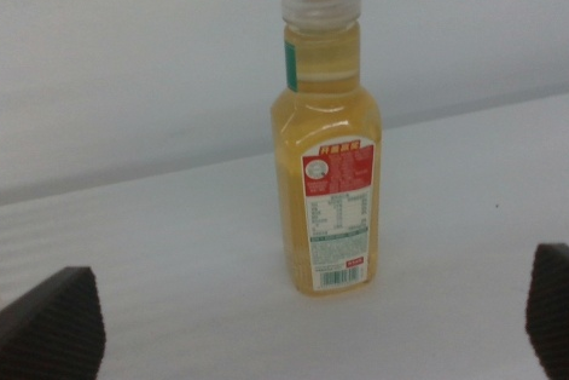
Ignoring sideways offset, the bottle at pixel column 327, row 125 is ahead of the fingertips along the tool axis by 18 cm.
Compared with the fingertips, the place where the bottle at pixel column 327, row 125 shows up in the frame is higher.
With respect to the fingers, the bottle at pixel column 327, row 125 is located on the right.
